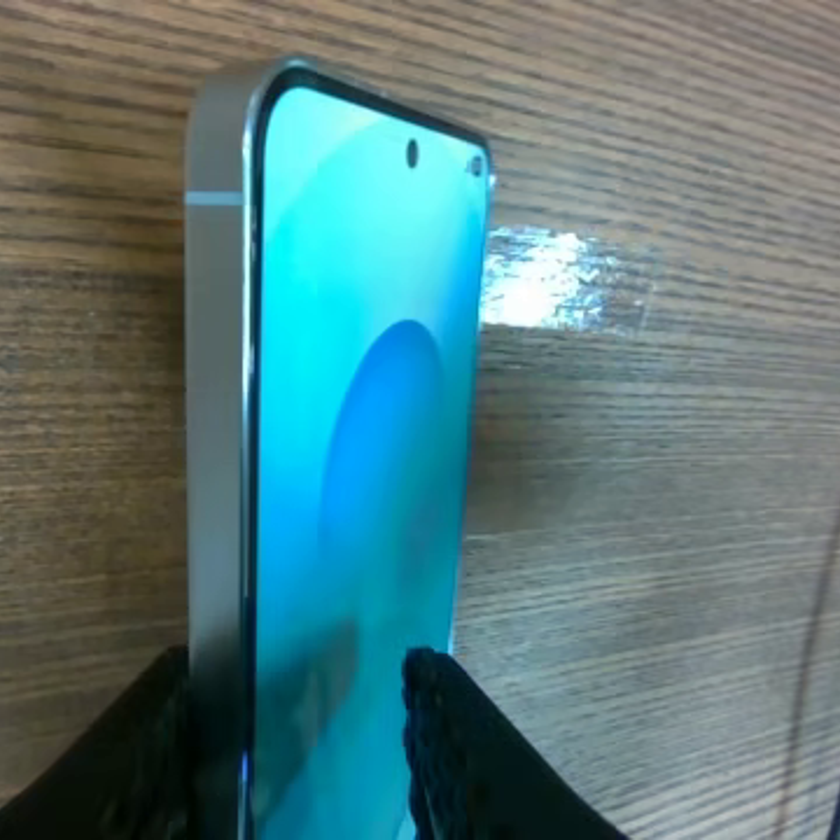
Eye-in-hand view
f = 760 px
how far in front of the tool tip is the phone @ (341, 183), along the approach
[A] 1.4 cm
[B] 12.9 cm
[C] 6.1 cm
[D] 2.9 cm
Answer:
[A] 1.4 cm
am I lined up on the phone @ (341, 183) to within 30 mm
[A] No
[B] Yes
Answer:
[A] No
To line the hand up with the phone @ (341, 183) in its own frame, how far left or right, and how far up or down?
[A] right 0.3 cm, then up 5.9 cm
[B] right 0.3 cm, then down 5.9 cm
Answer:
[A] right 0.3 cm, then up 5.9 cm
